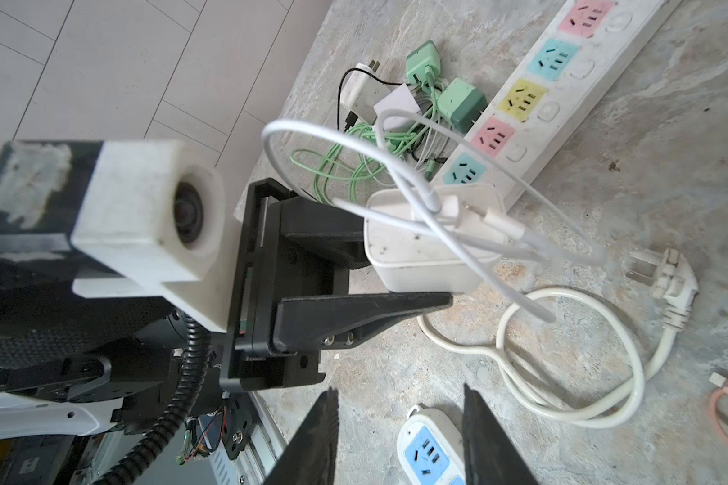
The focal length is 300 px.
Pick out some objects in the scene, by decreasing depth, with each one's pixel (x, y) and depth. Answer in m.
green cable: [330, 168]; 0.486 m
white power adapter: [359, 95]; 0.414 m
white power adapter: [401, 98]; 0.384 m
green power adapter: [423, 63]; 0.375 m
green power adapter: [461, 104]; 0.333 m
white power adapter: [430, 446]; 0.261 m

